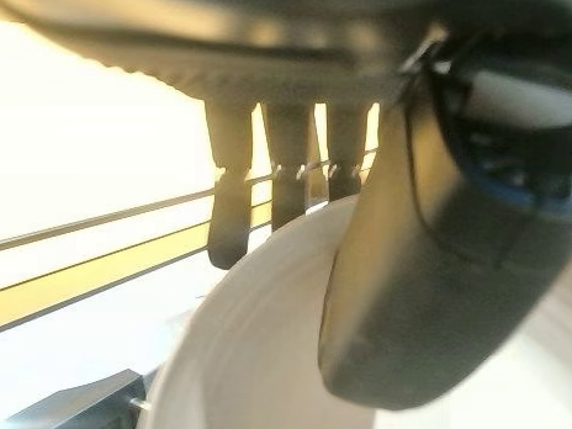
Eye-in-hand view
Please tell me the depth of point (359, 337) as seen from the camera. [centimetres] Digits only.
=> 7.8
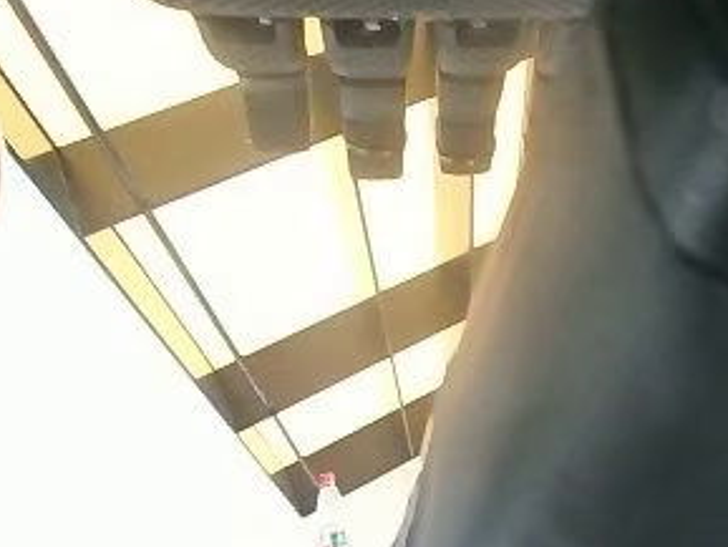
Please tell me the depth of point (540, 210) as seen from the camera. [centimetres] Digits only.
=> 6.4
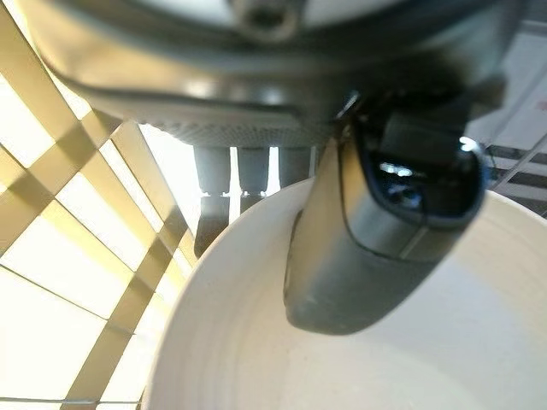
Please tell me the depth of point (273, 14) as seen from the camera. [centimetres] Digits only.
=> 4.4
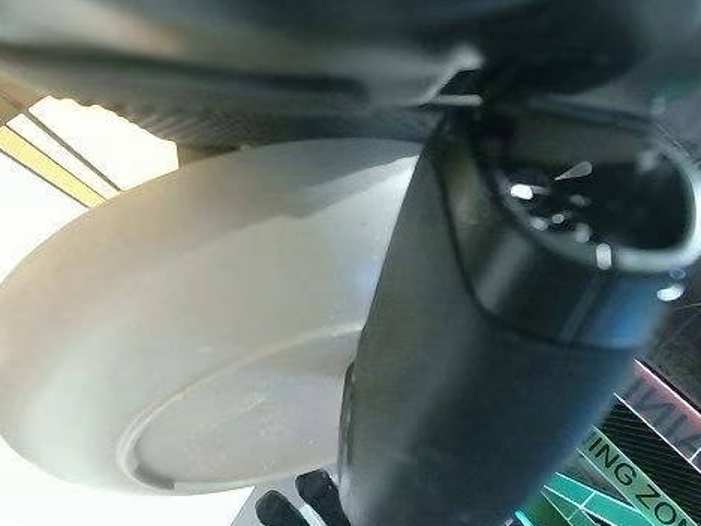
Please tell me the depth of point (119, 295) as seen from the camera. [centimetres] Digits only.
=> 10.1
